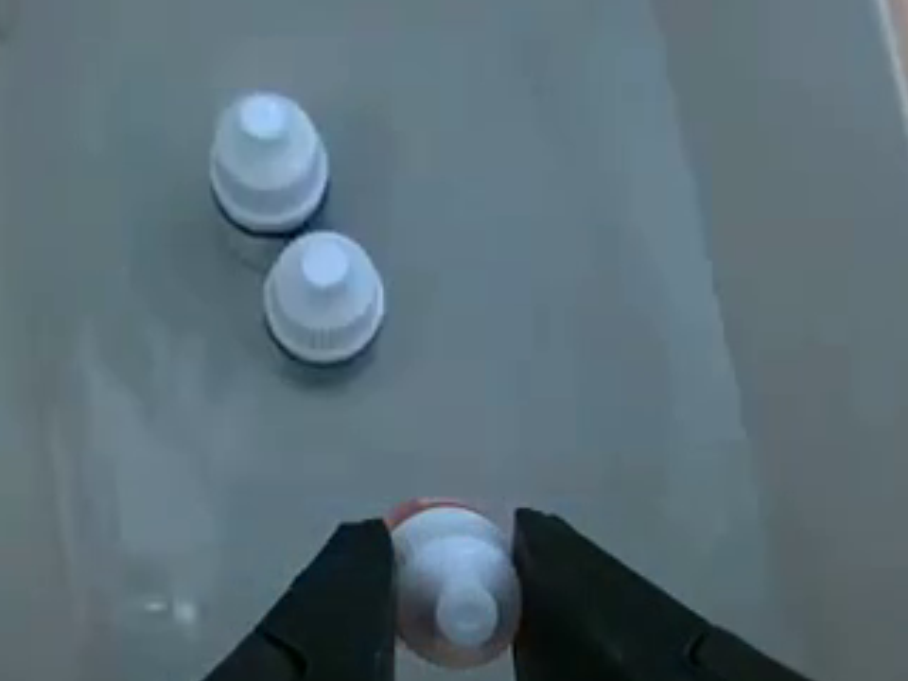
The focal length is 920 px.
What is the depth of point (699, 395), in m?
0.166
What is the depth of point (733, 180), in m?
0.161
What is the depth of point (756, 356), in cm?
16.0
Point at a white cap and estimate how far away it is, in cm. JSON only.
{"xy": [452, 577], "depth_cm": 9.3}
